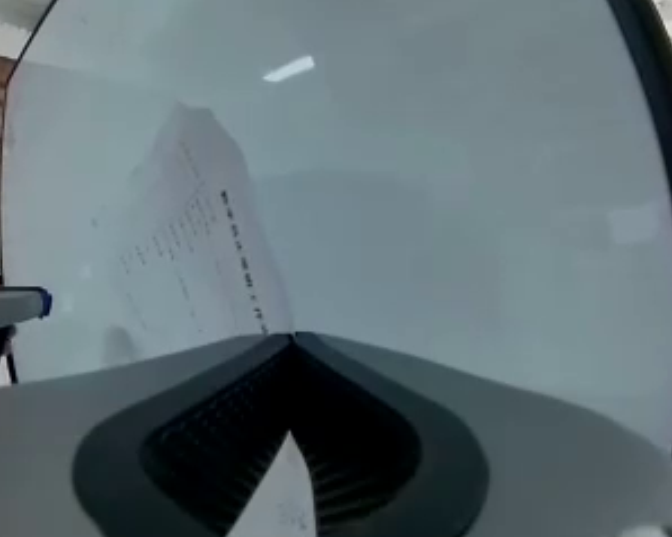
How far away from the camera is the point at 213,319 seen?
0.244m

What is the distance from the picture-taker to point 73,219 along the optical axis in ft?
1.183

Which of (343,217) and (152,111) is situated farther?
(152,111)

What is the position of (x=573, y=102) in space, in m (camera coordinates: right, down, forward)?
(0.104, -0.063, 0.120)

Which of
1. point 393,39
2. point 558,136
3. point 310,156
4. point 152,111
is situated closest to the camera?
point 558,136

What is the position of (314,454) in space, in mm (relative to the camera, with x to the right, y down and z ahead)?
(-5, 58, 106)

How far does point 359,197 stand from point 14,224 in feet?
2.600

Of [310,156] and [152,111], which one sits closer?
[310,156]

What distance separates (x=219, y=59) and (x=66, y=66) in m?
0.376

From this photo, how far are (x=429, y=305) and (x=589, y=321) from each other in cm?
7.2

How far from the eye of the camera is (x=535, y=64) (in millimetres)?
123

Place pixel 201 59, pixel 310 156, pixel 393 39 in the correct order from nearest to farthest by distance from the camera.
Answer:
pixel 393 39
pixel 310 156
pixel 201 59

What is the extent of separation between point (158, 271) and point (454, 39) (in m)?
0.273

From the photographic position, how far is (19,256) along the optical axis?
1.791 feet

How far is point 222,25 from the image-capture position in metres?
0.197

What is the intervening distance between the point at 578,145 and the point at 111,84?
40.6 cm

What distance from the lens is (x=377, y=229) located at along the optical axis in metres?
0.174

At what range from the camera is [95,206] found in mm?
321

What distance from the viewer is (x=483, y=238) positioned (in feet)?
0.497

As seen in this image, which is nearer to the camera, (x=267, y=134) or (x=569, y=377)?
(x=569, y=377)

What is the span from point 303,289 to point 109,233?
24.3 cm

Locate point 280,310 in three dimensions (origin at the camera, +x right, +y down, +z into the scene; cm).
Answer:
(-3.3, 2.6, 21.2)

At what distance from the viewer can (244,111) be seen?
0.656 feet
